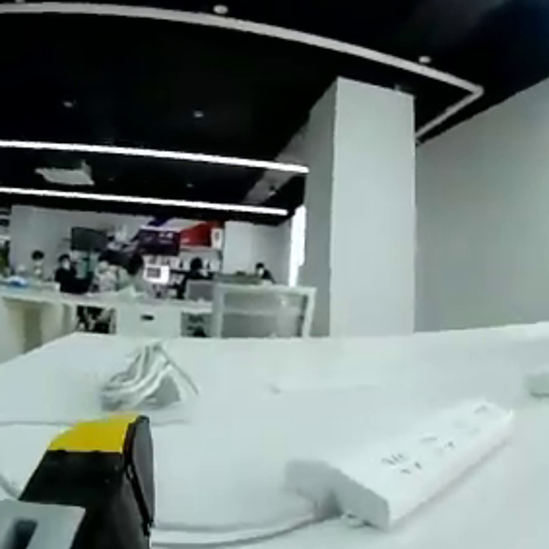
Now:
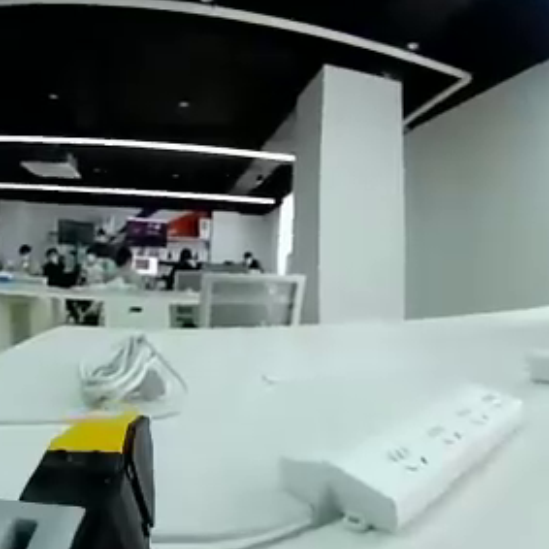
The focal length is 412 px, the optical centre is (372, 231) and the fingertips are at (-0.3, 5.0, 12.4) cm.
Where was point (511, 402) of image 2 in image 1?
[503, 414]
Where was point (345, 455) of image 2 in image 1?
[344, 459]
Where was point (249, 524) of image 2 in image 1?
[252, 518]
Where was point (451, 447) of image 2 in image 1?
[444, 454]
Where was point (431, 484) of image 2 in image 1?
[424, 487]
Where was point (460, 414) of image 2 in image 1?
[457, 423]
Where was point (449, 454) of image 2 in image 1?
[442, 461]
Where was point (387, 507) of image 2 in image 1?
[380, 506]
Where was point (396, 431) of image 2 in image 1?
[394, 438]
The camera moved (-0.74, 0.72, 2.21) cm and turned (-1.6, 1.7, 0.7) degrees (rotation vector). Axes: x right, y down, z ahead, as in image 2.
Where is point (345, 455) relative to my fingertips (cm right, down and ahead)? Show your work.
Same point in image 1: (344, 459)
Lens distortion: too large to triangulate
Estimated depth ~ 21.5 cm
Right of the camera ~ -1.6 cm
Down from the camera ~ 13.1 cm
Offset = (right, down, depth) - fingertips = (-1.6, 13.1, 21.5) - (-0.3, 5.0, 12.4) = (-1.3, 8.1, 9.1) cm
If I closed now, would that point be between the fingertips? no
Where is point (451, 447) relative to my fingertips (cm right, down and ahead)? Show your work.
Same point in image 1: (444, 454)
Lens distortion: noticeable, but triangulation still works here
Without the rotation = (444, 454) rotated by (1.6, -1.7, -0.7) degrees = (433, 438)
Parallax in x = 433 - 451 = -18 px
Pixels from centre = 433 - 372 = 61 px
Depth = (focal length * move right - pixels from centre * move ahead) / parallax = (412 * (-0.74) - 61 * 2.21) / (-18) = (-304.88 - 134.81) / (-18) = -439.69 / (-18) = 24.4 cm
Right of the camera ~ 5.2 cm
Down from the camera ~ 14.4 cm
Offset = (right, down, depth) - fingertips = (5.2, 14.4, 24.4) - (-0.3, 5.0, 12.4) = (5.5, 9.4, 12.0) cm
If I closed now, would that point be between the fingertips? no
